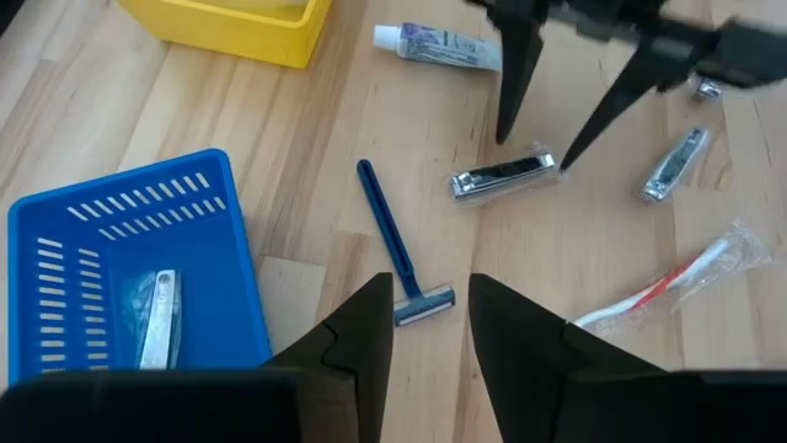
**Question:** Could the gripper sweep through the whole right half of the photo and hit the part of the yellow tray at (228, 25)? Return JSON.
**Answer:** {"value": "no"}

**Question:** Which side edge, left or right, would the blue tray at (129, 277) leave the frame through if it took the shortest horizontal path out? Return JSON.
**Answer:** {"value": "left"}

